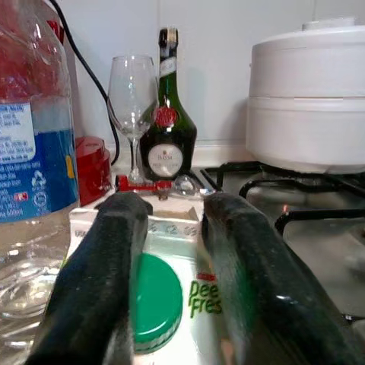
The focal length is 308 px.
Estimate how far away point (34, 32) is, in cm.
12.3
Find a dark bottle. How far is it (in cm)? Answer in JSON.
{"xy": [167, 125], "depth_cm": 47.3}
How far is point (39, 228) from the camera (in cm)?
12.5
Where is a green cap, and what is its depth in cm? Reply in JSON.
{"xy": [156, 307], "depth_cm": 9.0}
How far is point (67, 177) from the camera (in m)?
0.136
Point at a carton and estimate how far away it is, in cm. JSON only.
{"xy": [201, 296], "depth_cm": 9.9}
